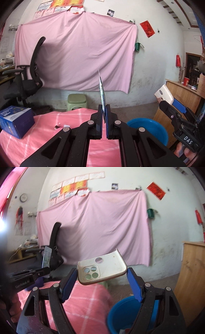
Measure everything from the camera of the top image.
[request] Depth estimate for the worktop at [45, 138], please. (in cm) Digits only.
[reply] 16
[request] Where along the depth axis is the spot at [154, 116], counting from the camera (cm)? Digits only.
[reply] 64
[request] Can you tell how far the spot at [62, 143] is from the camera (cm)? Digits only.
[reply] 4
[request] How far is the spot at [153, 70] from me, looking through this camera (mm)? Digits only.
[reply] 1306
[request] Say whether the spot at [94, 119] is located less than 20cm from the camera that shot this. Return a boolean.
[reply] true
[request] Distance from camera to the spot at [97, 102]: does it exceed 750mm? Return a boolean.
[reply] true
